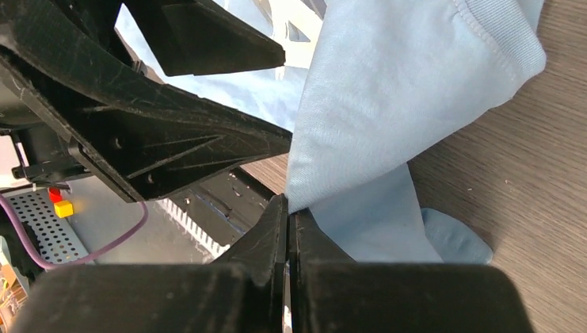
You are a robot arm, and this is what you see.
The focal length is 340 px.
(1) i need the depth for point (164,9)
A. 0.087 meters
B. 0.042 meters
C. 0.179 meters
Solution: C
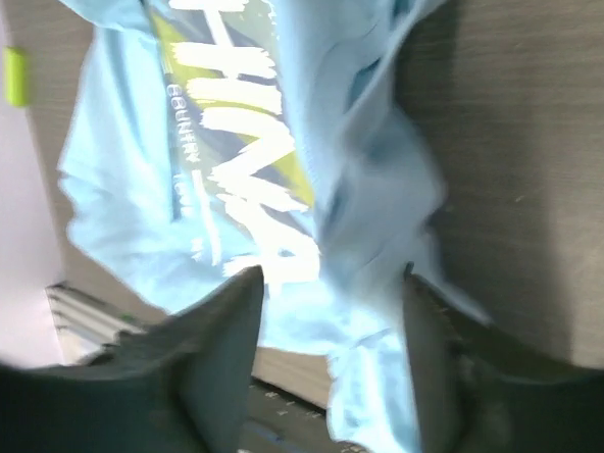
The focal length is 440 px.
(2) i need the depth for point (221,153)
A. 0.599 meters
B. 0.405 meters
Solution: B
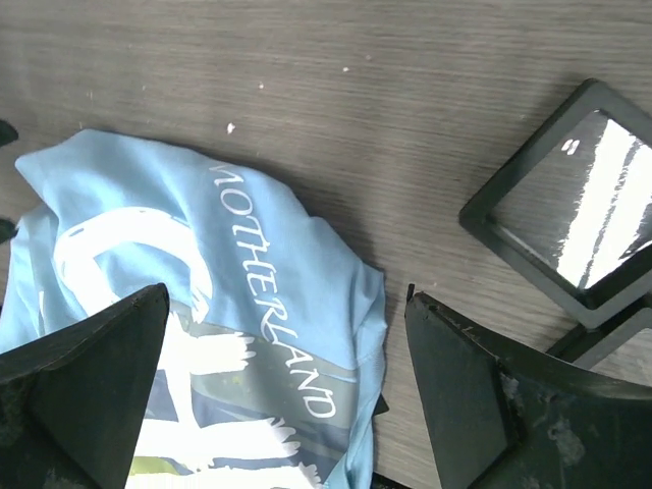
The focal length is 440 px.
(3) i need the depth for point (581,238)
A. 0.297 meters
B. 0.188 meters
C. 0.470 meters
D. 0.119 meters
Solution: B
